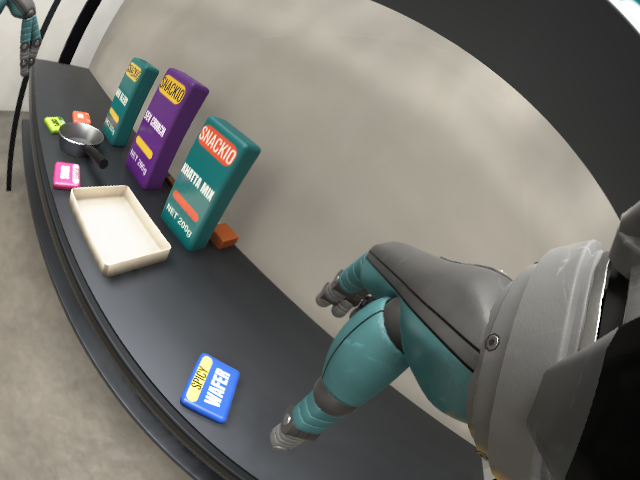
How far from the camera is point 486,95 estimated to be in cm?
42.9

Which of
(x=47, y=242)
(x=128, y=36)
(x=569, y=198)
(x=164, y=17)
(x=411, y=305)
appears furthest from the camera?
(x=128, y=36)

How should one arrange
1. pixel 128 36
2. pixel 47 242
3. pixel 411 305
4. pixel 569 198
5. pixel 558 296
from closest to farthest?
pixel 558 296
pixel 411 305
pixel 569 198
pixel 47 242
pixel 128 36

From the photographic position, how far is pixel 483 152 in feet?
1.503

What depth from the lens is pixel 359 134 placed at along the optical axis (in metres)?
0.540

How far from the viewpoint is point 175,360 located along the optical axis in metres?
0.293

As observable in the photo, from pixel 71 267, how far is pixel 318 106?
1.905 ft

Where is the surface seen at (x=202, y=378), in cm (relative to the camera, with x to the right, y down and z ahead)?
(-15.4, 18.1, 28.4)

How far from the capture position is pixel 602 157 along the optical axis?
0.225m

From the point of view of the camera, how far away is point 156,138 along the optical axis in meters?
0.472

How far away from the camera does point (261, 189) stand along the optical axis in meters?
0.640

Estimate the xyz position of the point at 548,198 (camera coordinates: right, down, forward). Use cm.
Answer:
(51.1, -9.3, 41.9)

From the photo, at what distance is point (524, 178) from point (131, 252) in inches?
31.16

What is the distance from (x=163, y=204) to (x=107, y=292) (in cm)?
30.3

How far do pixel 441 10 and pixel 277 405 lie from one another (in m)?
0.673

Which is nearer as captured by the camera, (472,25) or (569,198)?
(472,25)

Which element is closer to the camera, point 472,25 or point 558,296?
point 558,296

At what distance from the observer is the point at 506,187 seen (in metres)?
0.453

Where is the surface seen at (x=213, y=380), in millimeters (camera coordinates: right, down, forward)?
(-142, 187, 292)

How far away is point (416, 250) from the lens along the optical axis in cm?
10.9

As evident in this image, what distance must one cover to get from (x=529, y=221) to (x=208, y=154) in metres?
0.672

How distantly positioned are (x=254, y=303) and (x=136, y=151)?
0.469 metres

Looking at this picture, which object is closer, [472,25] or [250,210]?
[472,25]
